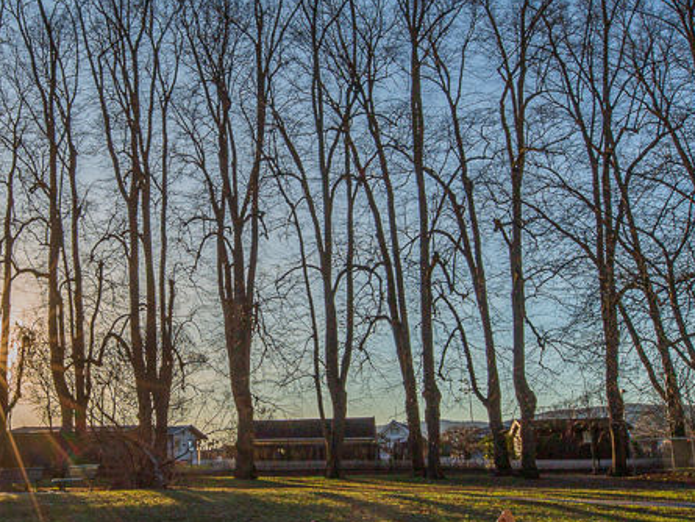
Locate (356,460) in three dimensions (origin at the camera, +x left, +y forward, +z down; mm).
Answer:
(-239, 41501, 8131)

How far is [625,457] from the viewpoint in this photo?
1097 inches

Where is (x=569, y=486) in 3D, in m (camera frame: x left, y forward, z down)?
(-4.53, 21.70, 4.69)

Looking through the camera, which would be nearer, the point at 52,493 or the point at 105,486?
the point at 52,493

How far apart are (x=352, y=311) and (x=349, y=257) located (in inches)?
57.5

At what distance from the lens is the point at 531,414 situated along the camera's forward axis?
2554 centimetres

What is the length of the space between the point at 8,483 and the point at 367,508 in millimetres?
10390

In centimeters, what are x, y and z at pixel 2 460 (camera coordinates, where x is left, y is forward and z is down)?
(802, 2253, 461)

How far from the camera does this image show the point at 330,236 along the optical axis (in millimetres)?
26542

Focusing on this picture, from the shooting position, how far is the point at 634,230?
2289 cm

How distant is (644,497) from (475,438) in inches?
1562

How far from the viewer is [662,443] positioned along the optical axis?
3550cm

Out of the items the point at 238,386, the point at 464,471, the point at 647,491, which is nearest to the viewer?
the point at 647,491

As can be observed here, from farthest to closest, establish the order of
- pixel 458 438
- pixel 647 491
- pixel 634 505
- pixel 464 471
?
pixel 458 438 > pixel 464 471 > pixel 647 491 > pixel 634 505

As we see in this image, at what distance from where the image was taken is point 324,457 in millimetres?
42483

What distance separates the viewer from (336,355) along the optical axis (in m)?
26.5

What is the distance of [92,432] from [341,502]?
8446mm

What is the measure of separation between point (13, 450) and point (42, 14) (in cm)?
1076

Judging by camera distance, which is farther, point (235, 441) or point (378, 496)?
point (235, 441)

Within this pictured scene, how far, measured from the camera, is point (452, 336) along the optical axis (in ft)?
86.8

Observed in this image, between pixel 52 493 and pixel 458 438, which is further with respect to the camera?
pixel 458 438

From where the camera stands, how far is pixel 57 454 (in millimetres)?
30150

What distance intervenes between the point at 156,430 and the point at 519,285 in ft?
33.5
